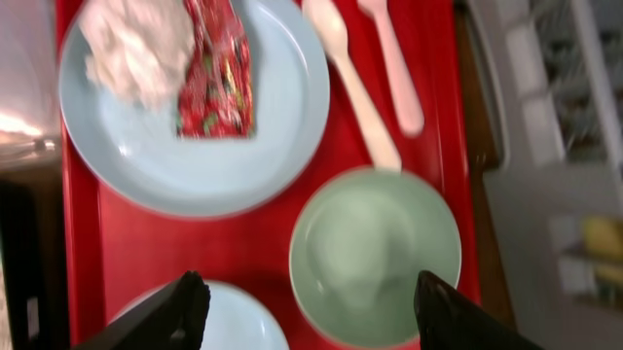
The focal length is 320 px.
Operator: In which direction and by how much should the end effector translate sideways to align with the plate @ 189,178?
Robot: left 92 millimetres
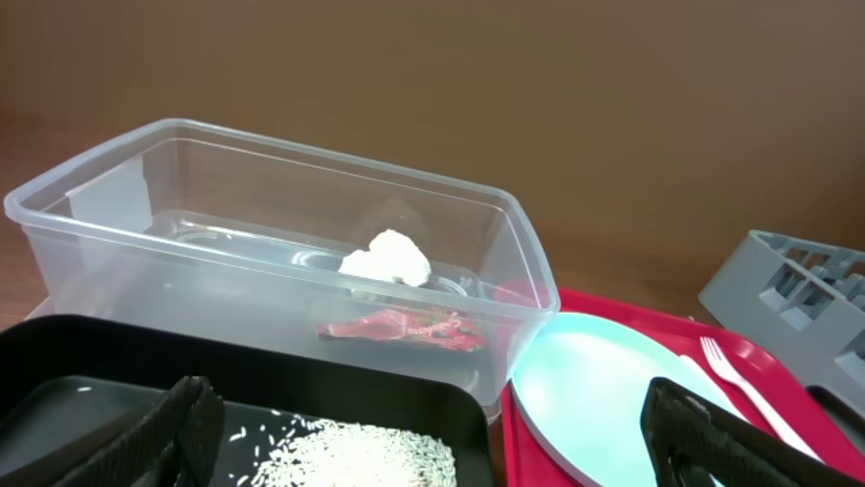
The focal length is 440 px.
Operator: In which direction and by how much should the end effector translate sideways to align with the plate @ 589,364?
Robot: right 136 millimetres
